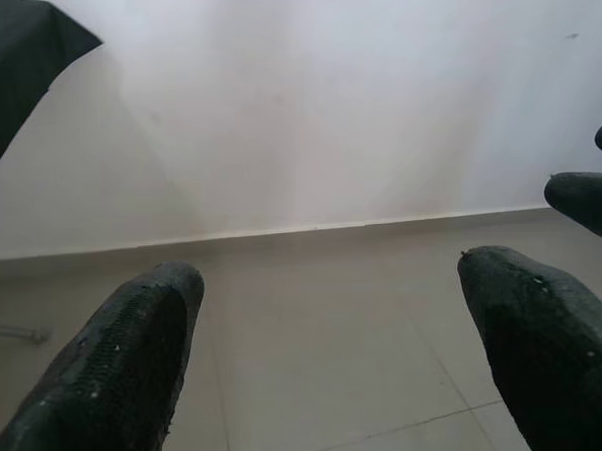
pixel (306, 393) z distance from camera: 0.898 metres
dist pixel (191, 54) to pixel (166, 36): 0.055 metres
z offset pixel (301, 82) from pixel (1, 145): 0.452 metres
greater camera distance (pixel (122, 165), pixel (138, 16)): Pixel (122, 165)
pixel (138, 16)–pixel (1, 145) distance: 0.433 metres
pixel (191, 54) distance to camera: 0.858 metres
spatial distance pixel (306, 393) to pixel (301, 82): 0.696 metres
